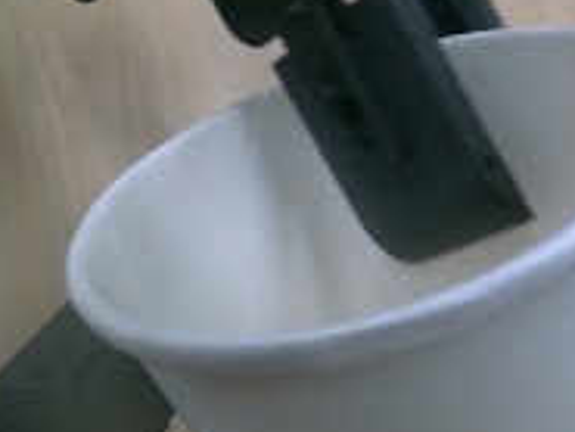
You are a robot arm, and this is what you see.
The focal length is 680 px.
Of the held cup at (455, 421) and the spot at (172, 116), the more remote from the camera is the spot at (172, 116).
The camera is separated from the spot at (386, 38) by 8 cm.
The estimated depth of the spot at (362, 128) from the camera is 8 cm.
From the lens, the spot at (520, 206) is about 8 cm away.
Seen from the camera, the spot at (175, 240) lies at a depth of 9 cm.
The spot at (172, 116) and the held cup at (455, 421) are 19 cm apart.
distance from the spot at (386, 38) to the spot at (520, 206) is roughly 3 cm
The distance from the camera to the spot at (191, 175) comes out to 9 cm.
